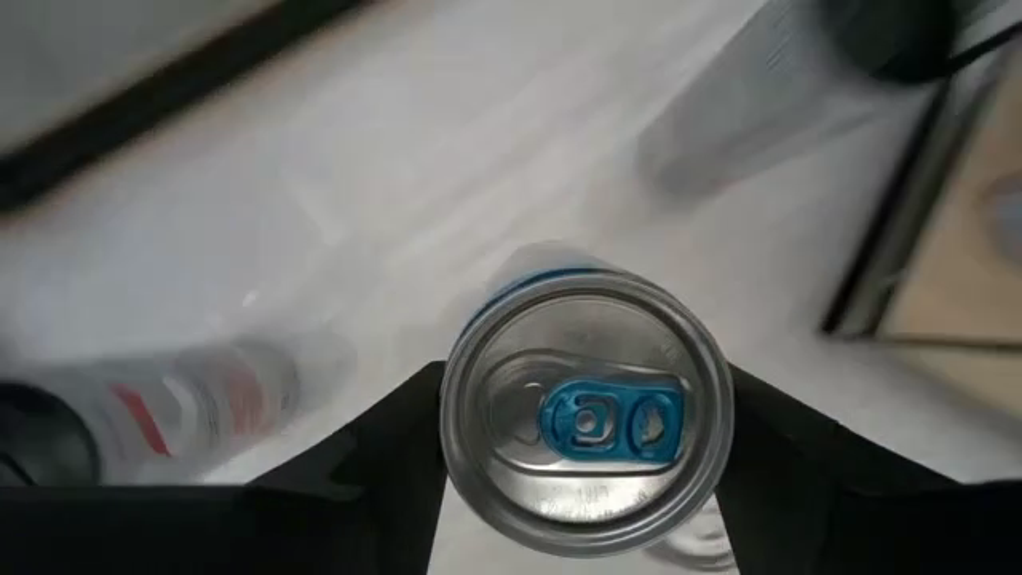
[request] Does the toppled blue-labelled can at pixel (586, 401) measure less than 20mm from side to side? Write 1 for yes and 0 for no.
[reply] 0
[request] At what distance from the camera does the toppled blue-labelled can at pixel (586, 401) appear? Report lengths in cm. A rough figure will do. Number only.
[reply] 8
